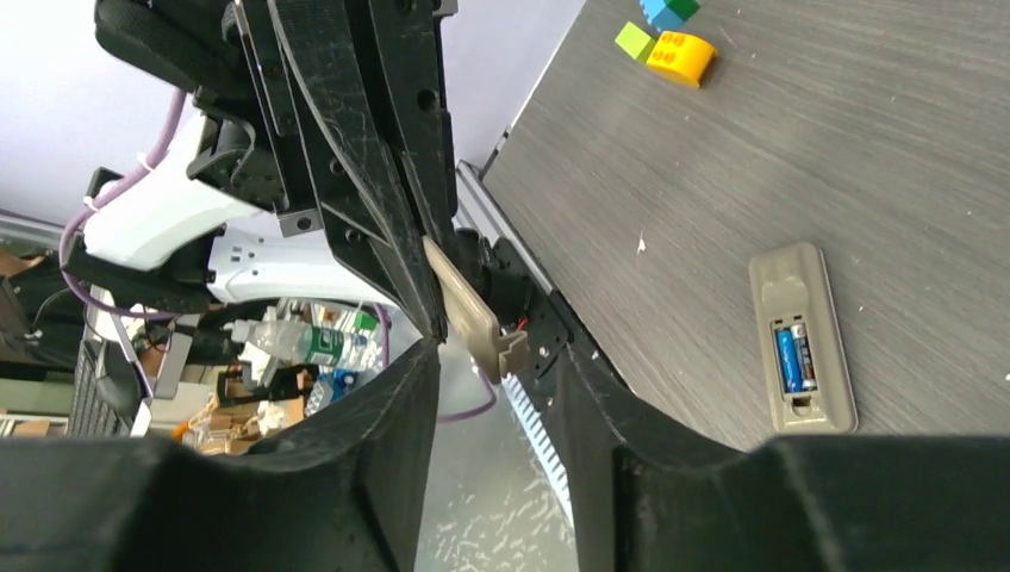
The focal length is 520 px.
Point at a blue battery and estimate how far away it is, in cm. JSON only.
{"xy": [784, 336], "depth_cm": 35.2}
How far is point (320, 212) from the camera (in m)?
0.205
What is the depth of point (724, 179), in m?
0.440
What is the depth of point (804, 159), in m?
0.387
